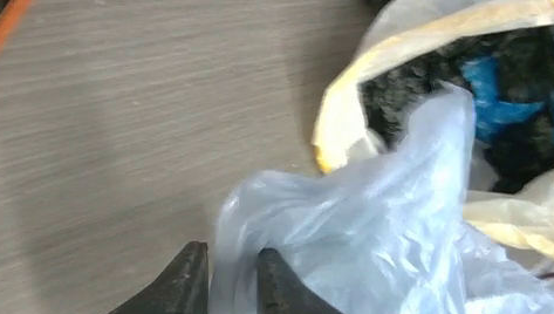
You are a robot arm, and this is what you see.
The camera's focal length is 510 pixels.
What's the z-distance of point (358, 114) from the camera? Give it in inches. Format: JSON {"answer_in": 17.6}
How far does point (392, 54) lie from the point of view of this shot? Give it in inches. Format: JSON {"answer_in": 16.4}
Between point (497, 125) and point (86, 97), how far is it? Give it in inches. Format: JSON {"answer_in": 16.8}
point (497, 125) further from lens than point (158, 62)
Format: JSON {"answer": true}
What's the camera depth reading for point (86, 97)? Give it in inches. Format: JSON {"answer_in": 12.8}
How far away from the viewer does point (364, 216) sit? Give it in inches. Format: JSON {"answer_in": 6.5}
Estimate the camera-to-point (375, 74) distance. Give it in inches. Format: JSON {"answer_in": 17.4}
